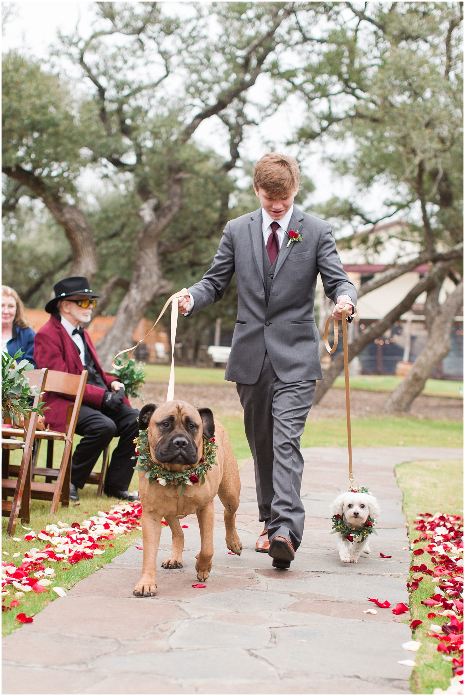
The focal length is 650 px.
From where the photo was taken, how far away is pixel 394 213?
18.3 meters

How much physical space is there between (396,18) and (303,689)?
48.5ft

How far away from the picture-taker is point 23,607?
10.0 feet

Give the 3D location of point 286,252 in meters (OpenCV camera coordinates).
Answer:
(0.34, -0.60, 4.11)

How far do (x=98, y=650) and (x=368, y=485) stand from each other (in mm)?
4989

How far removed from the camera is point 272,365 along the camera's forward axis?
4066 millimetres

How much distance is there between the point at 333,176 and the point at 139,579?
16.1m

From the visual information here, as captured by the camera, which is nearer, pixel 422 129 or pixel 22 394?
pixel 22 394

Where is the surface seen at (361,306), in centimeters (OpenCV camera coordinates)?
(744, -239, 3741)

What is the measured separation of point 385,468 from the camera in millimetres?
8594

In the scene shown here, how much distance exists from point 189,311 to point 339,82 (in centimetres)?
1384

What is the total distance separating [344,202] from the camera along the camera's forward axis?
17984 mm

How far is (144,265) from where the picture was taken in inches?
687

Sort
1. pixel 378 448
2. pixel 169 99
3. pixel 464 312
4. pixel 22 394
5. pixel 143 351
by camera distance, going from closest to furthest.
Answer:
pixel 22 394, pixel 378 448, pixel 169 99, pixel 464 312, pixel 143 351

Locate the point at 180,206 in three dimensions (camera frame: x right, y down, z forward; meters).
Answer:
(-1.40, -3.80, 17.41)

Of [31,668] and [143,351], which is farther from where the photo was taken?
[143,351]

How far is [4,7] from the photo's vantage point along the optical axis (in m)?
13.8

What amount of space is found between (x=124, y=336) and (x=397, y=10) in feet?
32.7

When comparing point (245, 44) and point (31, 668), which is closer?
point (31, 668)

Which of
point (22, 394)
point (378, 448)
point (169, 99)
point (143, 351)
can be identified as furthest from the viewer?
point (143, 351)

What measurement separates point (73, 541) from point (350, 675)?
2.35 meters

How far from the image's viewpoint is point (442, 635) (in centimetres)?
294

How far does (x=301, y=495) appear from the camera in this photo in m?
6.43
